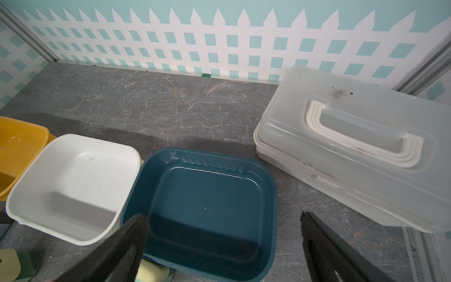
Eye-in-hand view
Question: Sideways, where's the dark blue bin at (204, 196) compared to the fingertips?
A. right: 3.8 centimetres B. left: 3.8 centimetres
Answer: B

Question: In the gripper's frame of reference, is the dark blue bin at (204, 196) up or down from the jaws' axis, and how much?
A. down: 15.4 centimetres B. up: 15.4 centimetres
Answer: A

